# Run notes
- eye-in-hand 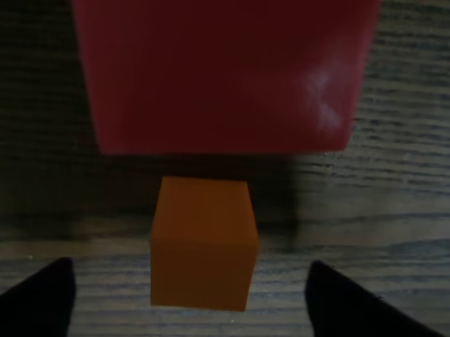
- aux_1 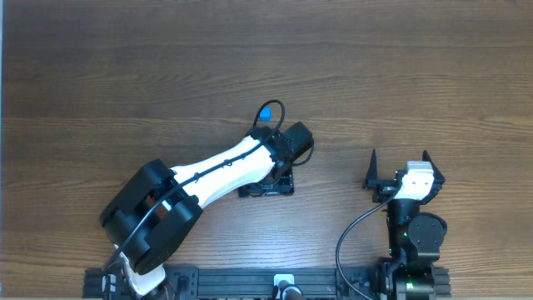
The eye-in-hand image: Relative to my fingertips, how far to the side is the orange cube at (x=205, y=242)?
right: 0.5 cm
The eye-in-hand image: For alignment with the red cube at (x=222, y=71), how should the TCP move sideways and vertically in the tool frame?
right: 0.7 cm, up: 6.5 cm
